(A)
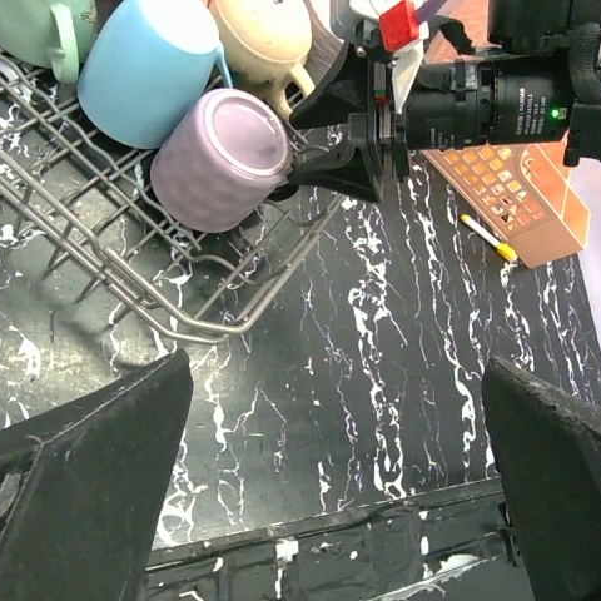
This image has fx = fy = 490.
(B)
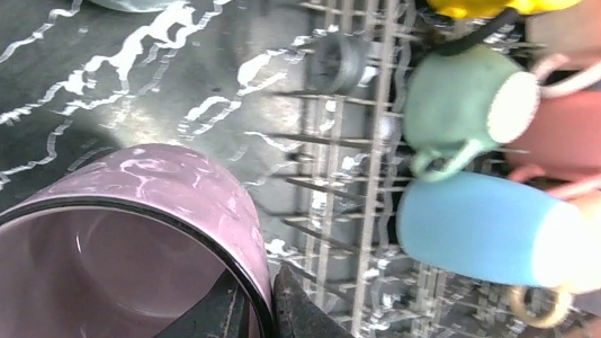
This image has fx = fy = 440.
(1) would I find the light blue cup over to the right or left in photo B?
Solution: Right.
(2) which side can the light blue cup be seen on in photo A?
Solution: Left.
